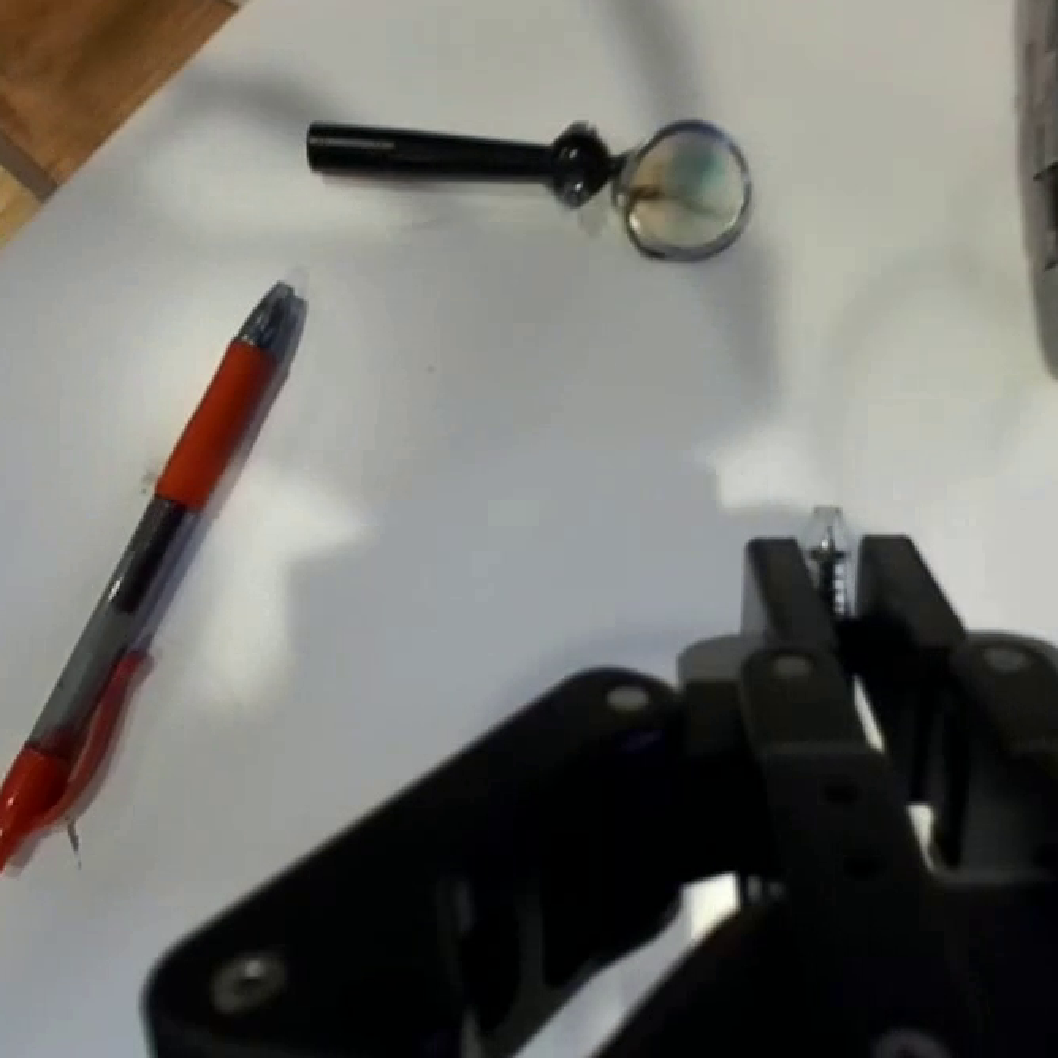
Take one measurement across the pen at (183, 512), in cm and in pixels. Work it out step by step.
Real span ≈ 14.4 cm
Edge pixels: (0, 871), (296, 294)
Span in the image = √((296 − 0)² + (871 − 294)²) = 648 px
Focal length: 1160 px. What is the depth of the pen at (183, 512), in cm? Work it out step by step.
Distance from the camera = focal length × real span / span in the image = 1160 × 14.4 / 648 = 25.8 cm
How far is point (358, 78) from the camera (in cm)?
28.1
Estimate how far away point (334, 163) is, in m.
0.271
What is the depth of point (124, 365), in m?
0.273
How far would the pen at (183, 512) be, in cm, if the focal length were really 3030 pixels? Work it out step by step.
Distance from the camera = focal length × real span / span in the image = 3030 × 14.4 / 648 = 67.3 cm
